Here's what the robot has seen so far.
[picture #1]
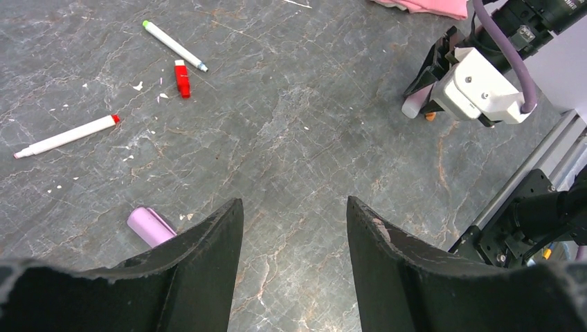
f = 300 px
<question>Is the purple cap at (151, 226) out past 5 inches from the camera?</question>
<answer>yes</answer>
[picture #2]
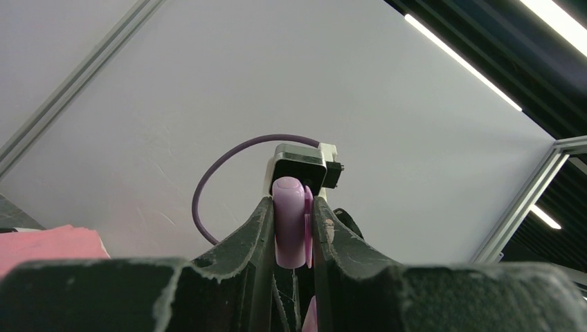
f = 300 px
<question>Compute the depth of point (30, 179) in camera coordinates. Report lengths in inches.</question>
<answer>Somewhere near 26.7 inches.</answer>
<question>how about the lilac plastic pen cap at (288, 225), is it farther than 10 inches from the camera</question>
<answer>no</answer>
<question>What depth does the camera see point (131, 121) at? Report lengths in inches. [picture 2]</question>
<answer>Depth: 27.7 inches.</answer>
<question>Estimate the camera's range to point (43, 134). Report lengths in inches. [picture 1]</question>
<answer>Roughly 10.3 inches from the viewpoint.</answer>
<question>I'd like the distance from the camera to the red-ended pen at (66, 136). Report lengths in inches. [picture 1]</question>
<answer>Roughly 10.3 inches from the viewpoint.</answer>
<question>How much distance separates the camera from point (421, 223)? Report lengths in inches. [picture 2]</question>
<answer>Maybe 29.5 inches.</answer>
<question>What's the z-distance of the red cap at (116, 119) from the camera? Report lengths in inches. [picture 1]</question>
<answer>I'd say 11.0 inches.</answer>
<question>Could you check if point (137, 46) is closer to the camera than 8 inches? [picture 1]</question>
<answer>no</answer>
